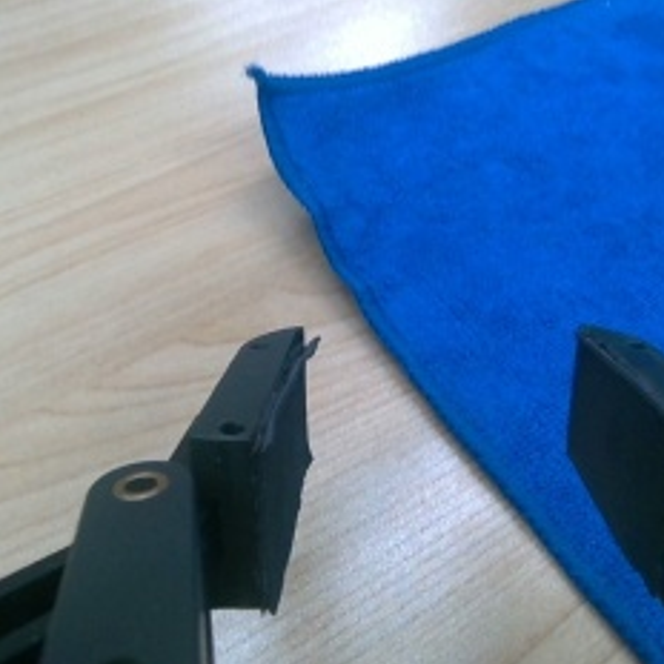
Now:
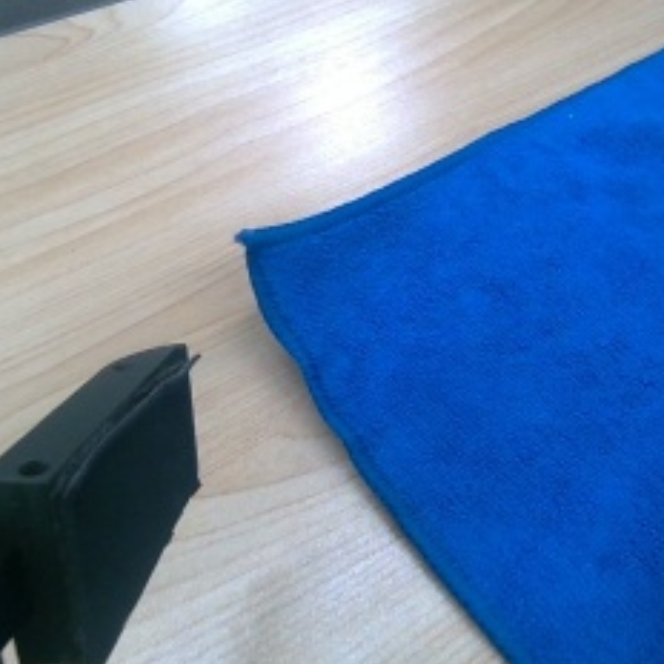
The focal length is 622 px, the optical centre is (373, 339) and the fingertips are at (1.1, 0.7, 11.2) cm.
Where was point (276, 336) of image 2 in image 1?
[286, 185]
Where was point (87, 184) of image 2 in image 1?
[99, 55]
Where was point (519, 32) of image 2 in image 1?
out of view
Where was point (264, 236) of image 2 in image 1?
[279, 83]
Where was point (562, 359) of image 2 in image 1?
[589, 230]
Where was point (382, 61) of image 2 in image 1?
out of view
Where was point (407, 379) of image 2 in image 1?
[424, 241]
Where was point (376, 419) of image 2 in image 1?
[389, 275]
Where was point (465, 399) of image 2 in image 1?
[484, 263]
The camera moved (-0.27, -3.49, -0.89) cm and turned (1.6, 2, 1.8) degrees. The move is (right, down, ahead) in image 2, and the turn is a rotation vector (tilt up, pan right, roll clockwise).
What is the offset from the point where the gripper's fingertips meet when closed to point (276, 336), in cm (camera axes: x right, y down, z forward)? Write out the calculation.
Match in image 1: (286, 185)
Lens distortion: small
With the camera's turn undone = (286, 185) rotated by (-1.6, -2, -1.8) degrees = (260, 206)
Disparity in y = 206 - 336 = -130 px
Pixels from centre = 206 - 339 = -133 px
Depth = (focal length × move down - pixels from centre × move ahead) / disparity = (622 × (-3.49) - (-133) × (-0.89)) / (-130) = (-2170.78 - 118.37) / (-130) = -2289.15 / (-130) = 17.6 cm
Right of the camera = (x - centre x) × depth / focal length = (276 - 373) × 17.6 / 622 = -2.7 cm
Down from the camera = (y - centre y) × depth / focal length = (336 - 339) × 17.6 / 622 = -0.1 cm
Offset = (right, down, depth) - fingertips = (-2.7, -0.1, 17.6) - (1.1, 0.7, 11.2) = (-3.8, -0.8, 6.4) cm
Would the fingertips close on that exact spot? no
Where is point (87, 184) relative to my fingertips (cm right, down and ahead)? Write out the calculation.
Match in image 1: (99, 55)
Lens distortion: small
With the camera's turn undone = (99, 55) rotated by (-1.6, -2, -1.8) degrees = (68, 80)
Disparity in y = 80 - 184 = -104 px
Pixels from centre = 80 - 339 = -259 px
Depth = (focal length × move down - pixels from centre × move ahead) / disparity = (622 × (-3.49) - (-259) × (-0.89)) / (-104) = (-2170.78 - 230.51) / (-104) = -2401.29 / (-104) = 23.1 cm
Right of the camera = (x - centre x) × depth / focal length = (87 - 373) × 23.1 / 622 = -10.6 cm
Down from the camera = (y - centre y) × depth / focal length = (184 - 339) × 23.1 / 622 = -5.8 cm
Offset = (right, down, depth) - fingertips = (-10.6, -5.8, 23.1) - (1.1, 0.7, 11.2) = (-11.7, -6.5, 11.9) cm
Would the fingertips close on that exact spot? no
